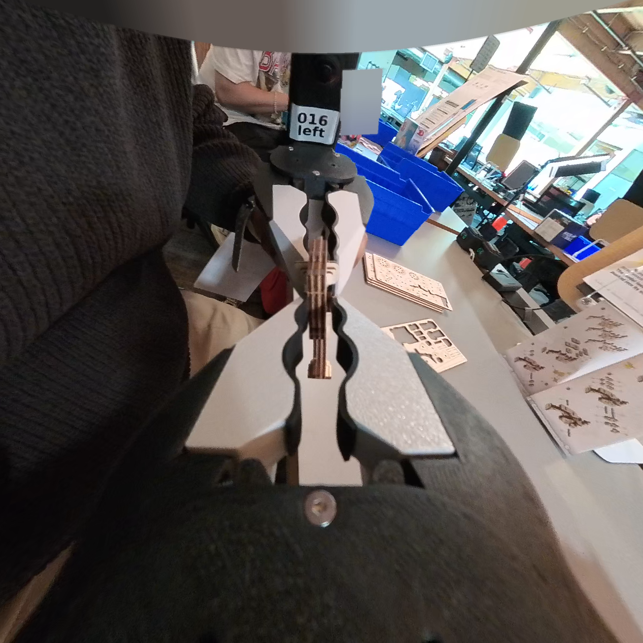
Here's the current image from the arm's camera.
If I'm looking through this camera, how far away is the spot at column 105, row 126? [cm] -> The depth is 13.1 cm.
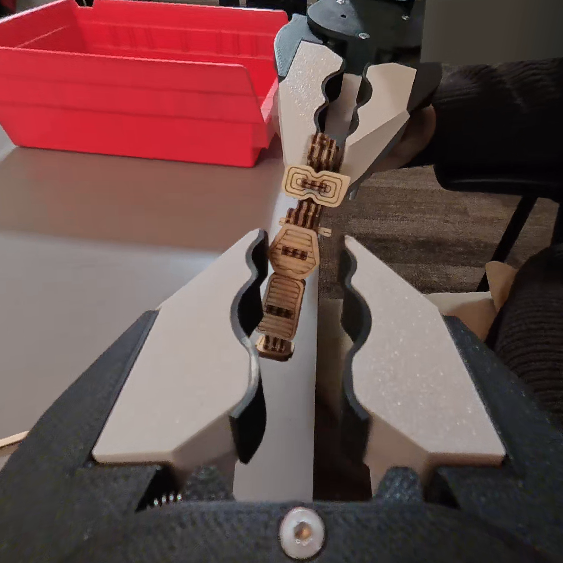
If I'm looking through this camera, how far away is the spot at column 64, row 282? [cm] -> The depth is 29.3 cm.
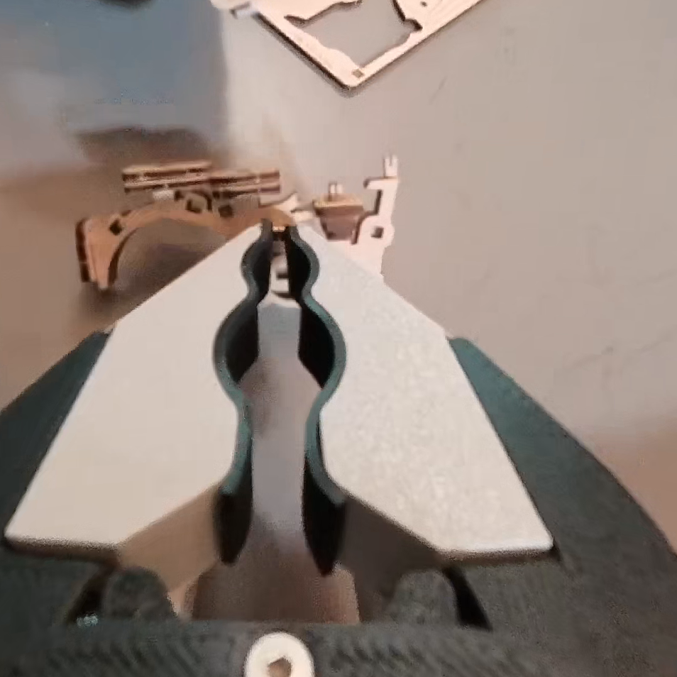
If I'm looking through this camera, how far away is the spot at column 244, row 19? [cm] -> The depth is 21.6 cm.
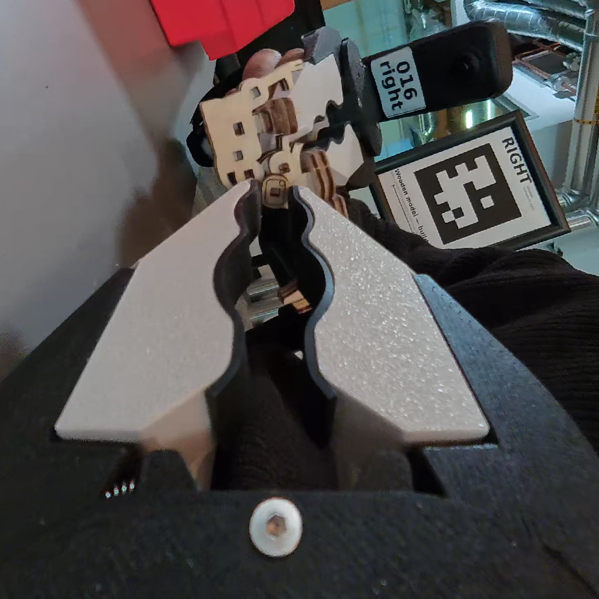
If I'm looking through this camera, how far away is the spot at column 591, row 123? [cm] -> The depth is 266.2 cm.
